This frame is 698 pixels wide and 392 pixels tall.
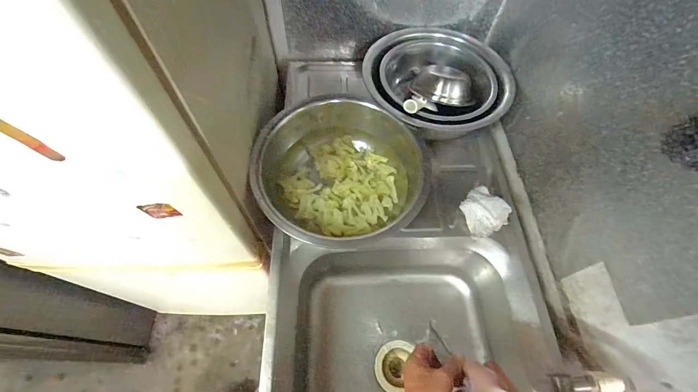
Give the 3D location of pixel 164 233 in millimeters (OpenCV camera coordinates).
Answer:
(-543, 112, 932)

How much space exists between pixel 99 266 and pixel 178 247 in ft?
0.68

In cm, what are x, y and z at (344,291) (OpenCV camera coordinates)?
(-1.1, 22.3, 73.7)

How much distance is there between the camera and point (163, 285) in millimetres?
983

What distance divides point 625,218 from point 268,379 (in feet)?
1.91

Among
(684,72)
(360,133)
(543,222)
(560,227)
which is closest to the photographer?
(684,72)

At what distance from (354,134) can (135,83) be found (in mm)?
511

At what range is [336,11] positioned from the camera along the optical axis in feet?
2.58

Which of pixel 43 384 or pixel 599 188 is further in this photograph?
pixel 43 384

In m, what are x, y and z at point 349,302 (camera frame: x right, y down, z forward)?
(0.002, 0.248, 0.737)

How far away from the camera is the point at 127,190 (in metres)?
0.79

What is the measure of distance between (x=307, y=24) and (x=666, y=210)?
78.7 centimetres

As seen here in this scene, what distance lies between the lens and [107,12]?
229 mm

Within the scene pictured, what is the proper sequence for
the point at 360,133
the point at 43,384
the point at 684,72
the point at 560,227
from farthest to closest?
the point at 43,384 > the point at 360,133 > the point at 560,227 > the point at 684,72

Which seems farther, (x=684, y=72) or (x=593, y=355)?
(x=593, y=355)

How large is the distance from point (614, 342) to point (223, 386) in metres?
1.22

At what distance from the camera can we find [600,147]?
1.583 feet

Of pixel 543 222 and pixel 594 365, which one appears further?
pixel 543 222

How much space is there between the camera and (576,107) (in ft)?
1.74

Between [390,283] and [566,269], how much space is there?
363 millimetres

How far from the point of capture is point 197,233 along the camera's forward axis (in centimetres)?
103.4

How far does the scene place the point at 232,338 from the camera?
4.232 feet

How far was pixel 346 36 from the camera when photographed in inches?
32.73
